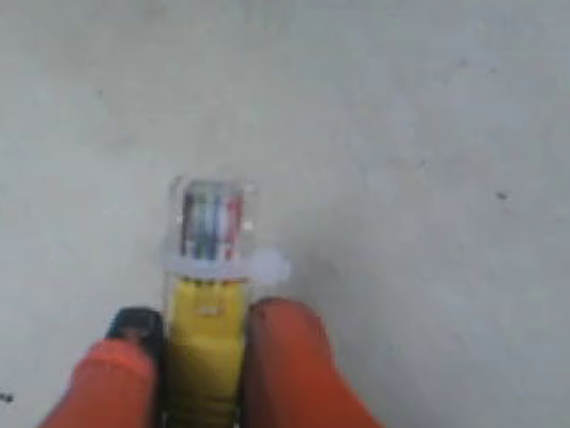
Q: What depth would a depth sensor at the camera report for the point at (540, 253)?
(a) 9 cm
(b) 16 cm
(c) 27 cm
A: b
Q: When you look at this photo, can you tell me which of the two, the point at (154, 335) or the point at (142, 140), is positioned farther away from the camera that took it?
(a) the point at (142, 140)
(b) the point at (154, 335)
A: a
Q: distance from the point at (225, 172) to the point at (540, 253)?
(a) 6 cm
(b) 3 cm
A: a
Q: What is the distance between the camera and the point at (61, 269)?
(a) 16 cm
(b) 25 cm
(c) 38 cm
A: a
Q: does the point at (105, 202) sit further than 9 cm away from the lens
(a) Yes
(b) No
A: a
